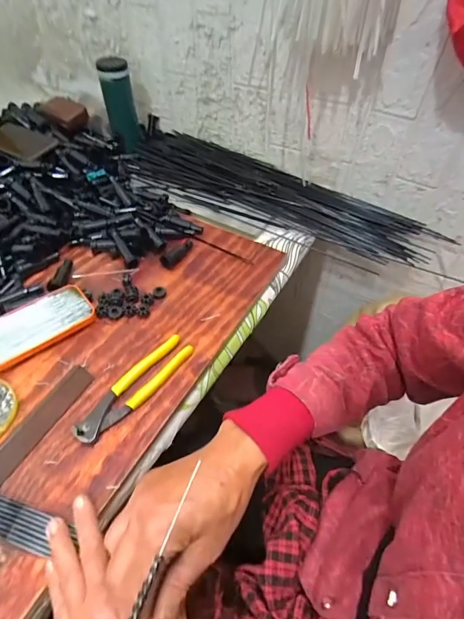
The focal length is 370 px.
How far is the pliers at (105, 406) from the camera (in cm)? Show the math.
Edges: (78, 440), (188, 344)
Actual size across the line of sight ≈ 17.5 cm
Size in pixels = √((188 − 78)² + (440 − 344)²) = 146 px
Distance from the camera = focal length × actual size / size in pixels = 370 × 17.5 / 146 = 44.3 cm
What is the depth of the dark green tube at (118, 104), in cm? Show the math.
Edges: (109, 56), (132, 152)
Actual size across the line of sight ≈ 20.1 cm
Size in pixels = √((132 − 109)² + (152 − 56)²) = 99 px
Distance from the camera = focal length × actual size / size in pixels = 370 × 20.1 / 99 = 75.1 cm
